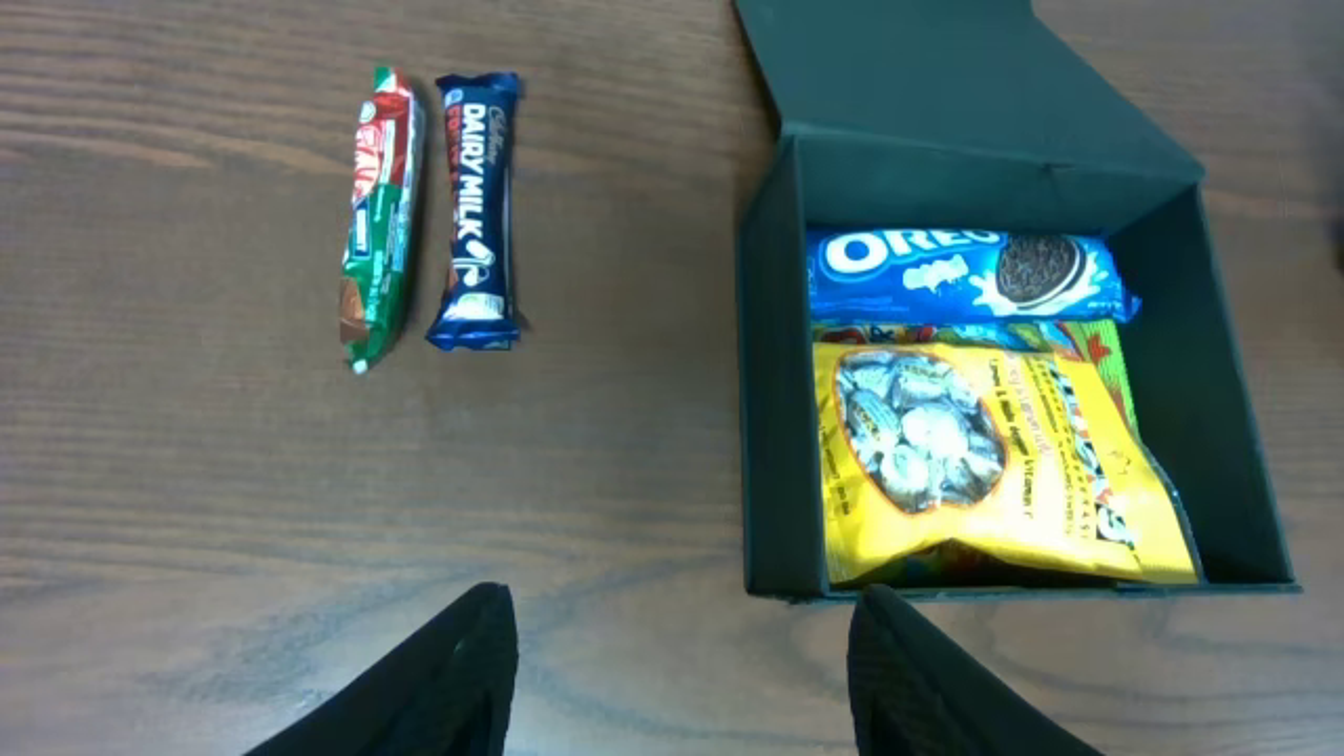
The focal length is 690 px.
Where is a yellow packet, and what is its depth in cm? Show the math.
Pixel: (981, 454)
Opposite edges: (1004, 351), (1004, 561)
Size in pixels = 561 - 351 = 210 px
Actual size ≈ 9.1 cm
Depth = focal length * actual size / size in pixels = 690 * 9.1 / 210 = 29.9 cm
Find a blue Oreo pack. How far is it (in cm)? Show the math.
Pixel: (931, 276)
Opposite edges: (972, 232), (972, 322)
Size in pixels = 322 - 232 = 90 px
Actual size ≈ 4.2 cm
Depth = focal length * actual size / size in pixels = 690 * 4.2 / 90 = 32.2 cm
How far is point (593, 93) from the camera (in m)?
0.35
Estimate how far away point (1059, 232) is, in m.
0.34
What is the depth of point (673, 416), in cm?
31.5
